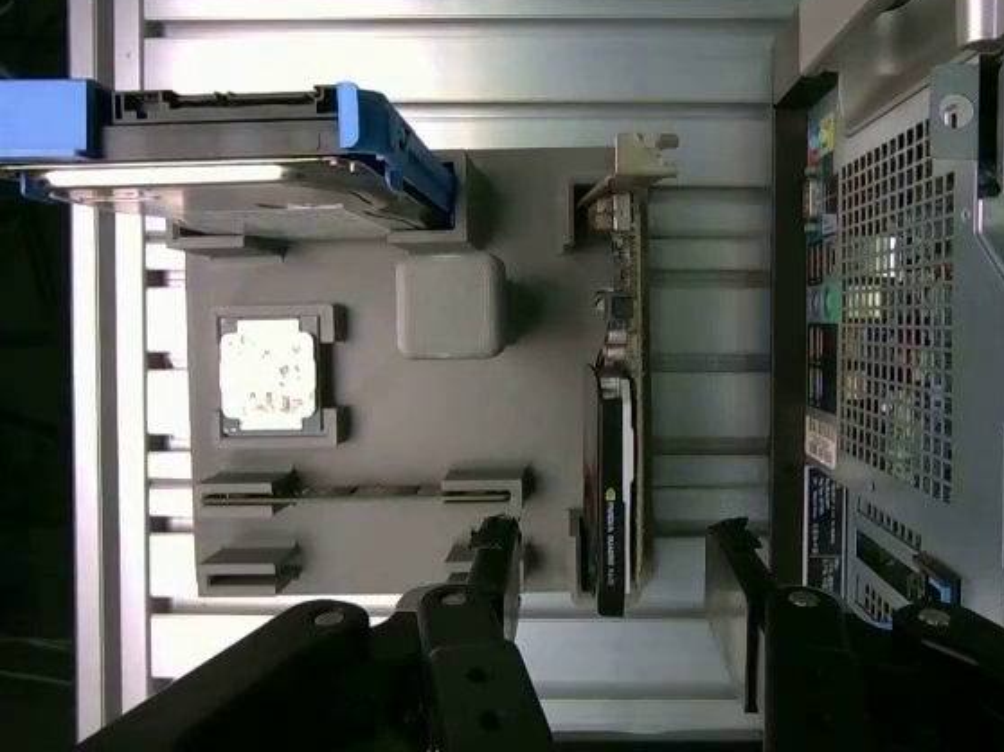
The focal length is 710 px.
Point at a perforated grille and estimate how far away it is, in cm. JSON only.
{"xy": [896, 204], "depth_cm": 22.8}
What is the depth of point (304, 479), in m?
0.34
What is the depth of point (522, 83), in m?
0.34
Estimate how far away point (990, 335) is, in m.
0.17
